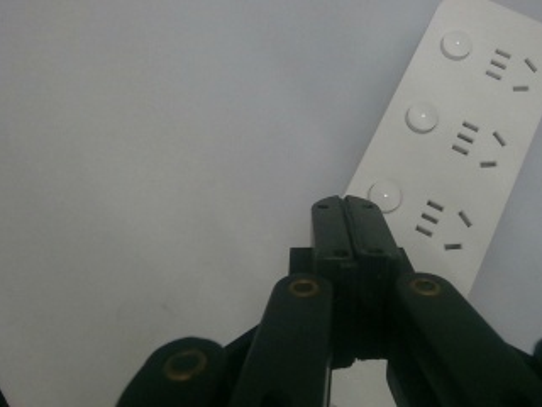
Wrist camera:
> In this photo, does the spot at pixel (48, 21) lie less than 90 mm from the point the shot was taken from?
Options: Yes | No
No
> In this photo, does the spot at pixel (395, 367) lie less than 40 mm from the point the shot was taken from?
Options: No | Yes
No
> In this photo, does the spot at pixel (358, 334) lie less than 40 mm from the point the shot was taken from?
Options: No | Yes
No
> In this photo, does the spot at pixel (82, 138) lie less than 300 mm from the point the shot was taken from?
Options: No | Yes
Yes
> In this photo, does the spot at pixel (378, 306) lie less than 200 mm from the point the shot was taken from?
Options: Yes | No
Yes
